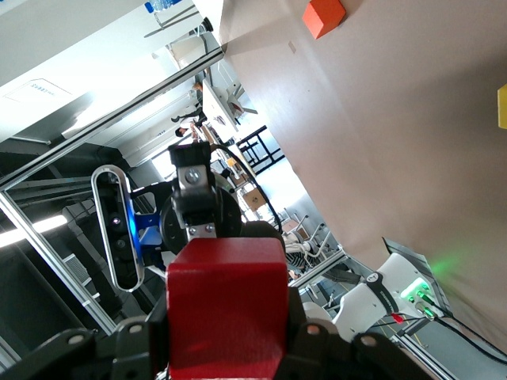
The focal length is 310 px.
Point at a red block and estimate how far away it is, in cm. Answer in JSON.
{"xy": [227, 298], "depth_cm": 12.5}
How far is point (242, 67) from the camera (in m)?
1.30
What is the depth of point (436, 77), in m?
0.44
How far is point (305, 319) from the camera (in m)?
0.12
